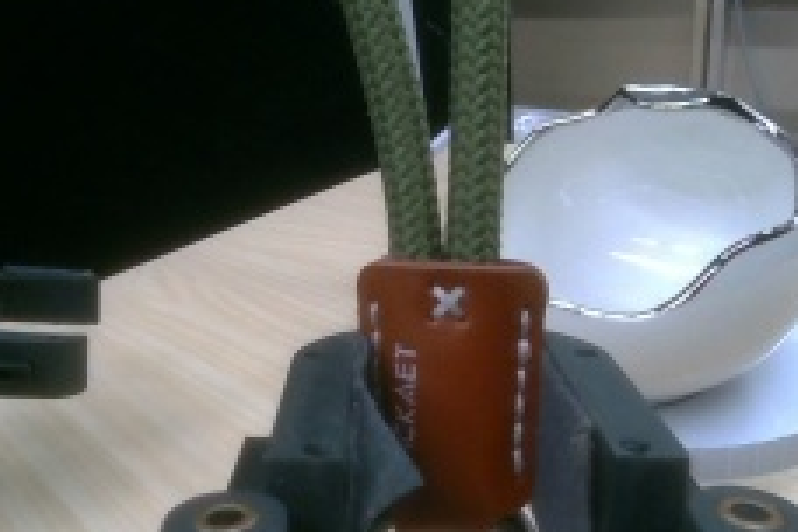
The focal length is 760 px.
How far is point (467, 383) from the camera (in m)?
0.08
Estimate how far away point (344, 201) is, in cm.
59.3
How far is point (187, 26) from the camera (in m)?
0.85
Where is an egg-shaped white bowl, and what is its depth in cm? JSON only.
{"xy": [663, 211], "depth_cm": 33.2}
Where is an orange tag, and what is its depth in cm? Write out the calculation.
Location: (453, 313)
Edges: (379, 400), (537, 405)
Apparent span = √((537 - 379)² + (405 - 400)²) = 158 px
True span ≈ 1.8 cm
Distance = focal length × true span / apparent span = 760 × 1.8 / 158 = 8.7 cm
